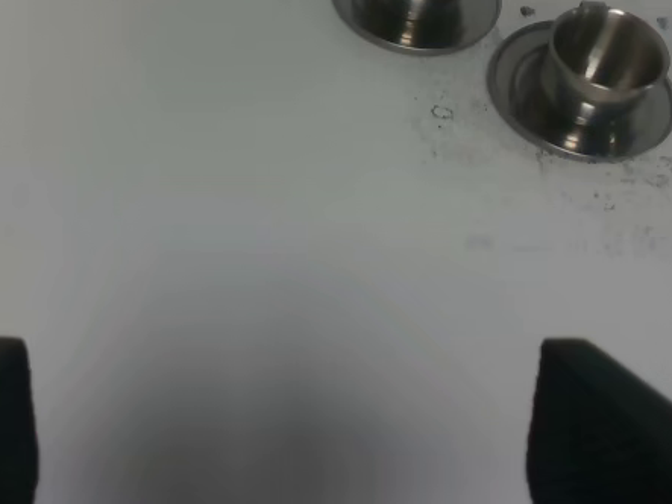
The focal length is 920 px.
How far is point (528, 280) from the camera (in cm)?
41.2
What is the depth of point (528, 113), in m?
0.464
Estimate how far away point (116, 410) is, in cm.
36.2
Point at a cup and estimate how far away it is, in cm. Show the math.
Position in the image: (606, 59)
Edges: (552, 104), (641, 19)
Size in the image = √((641 − 552)² + (104 − 19)²) = 123 px
Actual size ≈ 6.0 cm
Distance from the camera = focal length × actual size / size in the image = 920 × 6.0 / 123 = 44.9 cm
